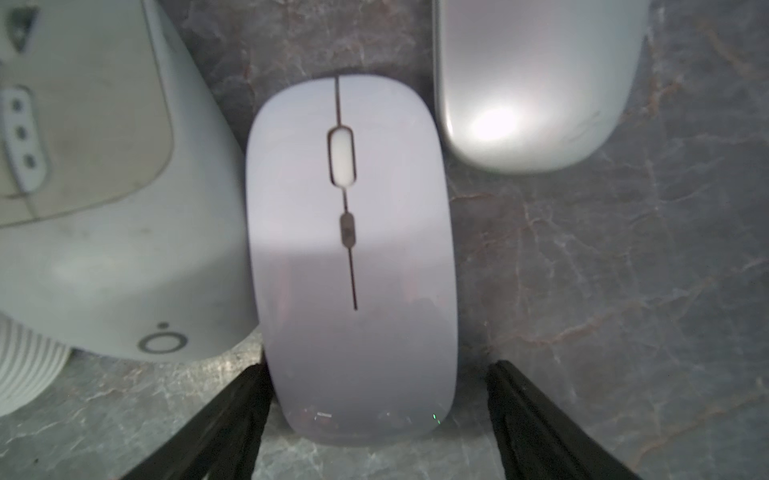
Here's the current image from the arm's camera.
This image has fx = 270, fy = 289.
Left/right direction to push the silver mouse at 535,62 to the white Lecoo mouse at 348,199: left.
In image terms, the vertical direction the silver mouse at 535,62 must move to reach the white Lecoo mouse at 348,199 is down.
